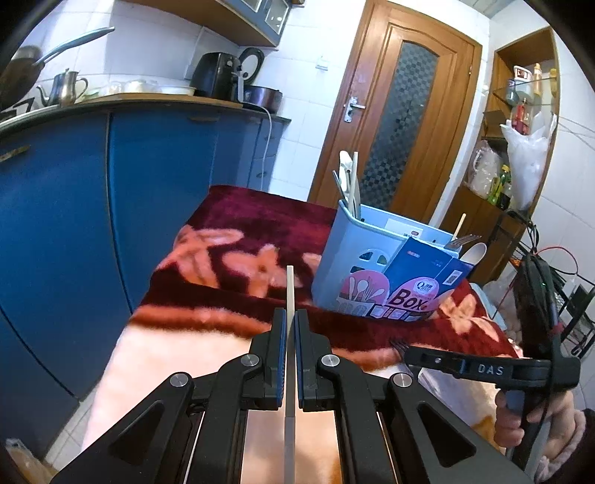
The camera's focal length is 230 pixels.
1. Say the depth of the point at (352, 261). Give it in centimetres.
22.1 cm
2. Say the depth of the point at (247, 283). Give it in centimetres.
27.5 cm
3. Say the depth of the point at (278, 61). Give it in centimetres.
113.1 cm
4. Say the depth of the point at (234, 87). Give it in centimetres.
86.3 cm
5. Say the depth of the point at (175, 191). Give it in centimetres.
66.3 cm
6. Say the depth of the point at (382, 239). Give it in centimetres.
20.1 cm
